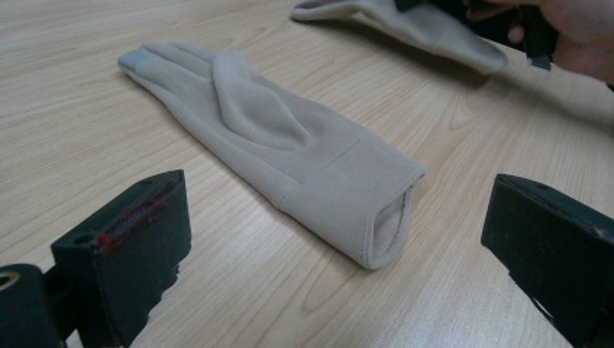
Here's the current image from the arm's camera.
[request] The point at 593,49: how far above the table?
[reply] 5.7 centimetres
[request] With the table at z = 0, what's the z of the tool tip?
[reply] 5.3 centimetres
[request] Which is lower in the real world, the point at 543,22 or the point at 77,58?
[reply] the point at 77,58
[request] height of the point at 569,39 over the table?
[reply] 5.9 centimetres
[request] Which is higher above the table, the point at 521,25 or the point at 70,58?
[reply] the point at 521,25
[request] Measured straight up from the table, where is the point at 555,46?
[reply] 4.9 centimetres
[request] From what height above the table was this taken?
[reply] 13.5 centimetres
